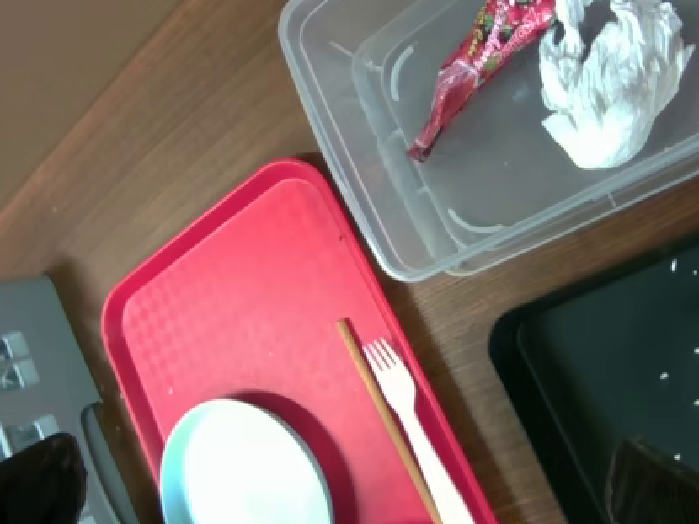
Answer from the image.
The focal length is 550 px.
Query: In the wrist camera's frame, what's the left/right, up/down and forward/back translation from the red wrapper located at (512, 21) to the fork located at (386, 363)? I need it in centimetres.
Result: left 7.6cm, then down 22.8cm, then forward 6.1cm
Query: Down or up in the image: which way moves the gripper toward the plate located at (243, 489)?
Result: down
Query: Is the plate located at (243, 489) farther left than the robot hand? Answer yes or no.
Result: yes
